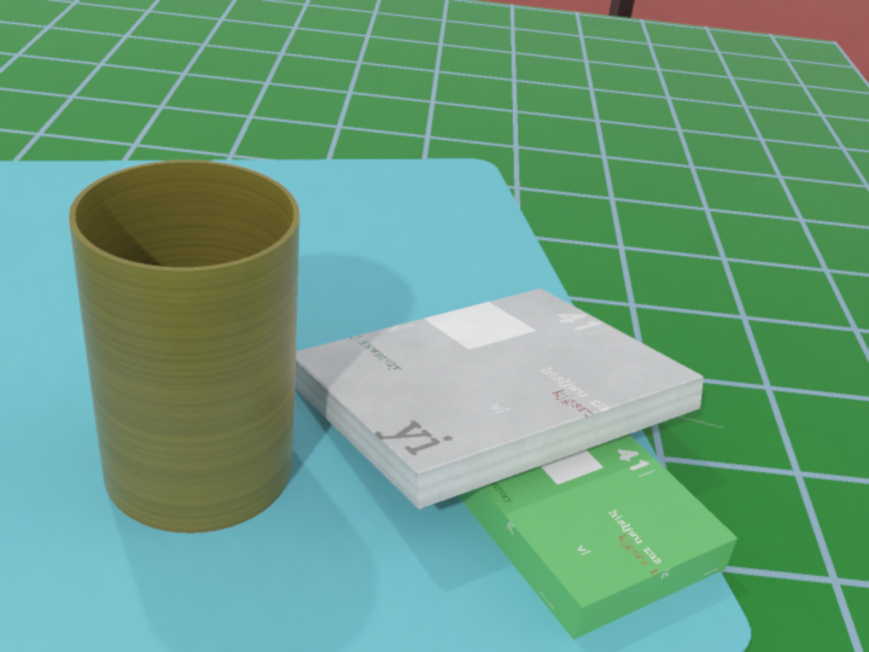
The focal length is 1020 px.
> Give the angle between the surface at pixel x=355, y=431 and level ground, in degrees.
90
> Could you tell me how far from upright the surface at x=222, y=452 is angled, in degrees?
0
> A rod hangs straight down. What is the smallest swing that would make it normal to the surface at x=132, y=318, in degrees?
90
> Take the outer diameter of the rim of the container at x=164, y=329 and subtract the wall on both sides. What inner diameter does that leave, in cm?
5.0
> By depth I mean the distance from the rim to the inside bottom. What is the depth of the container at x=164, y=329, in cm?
7.9
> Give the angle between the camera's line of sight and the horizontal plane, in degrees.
35
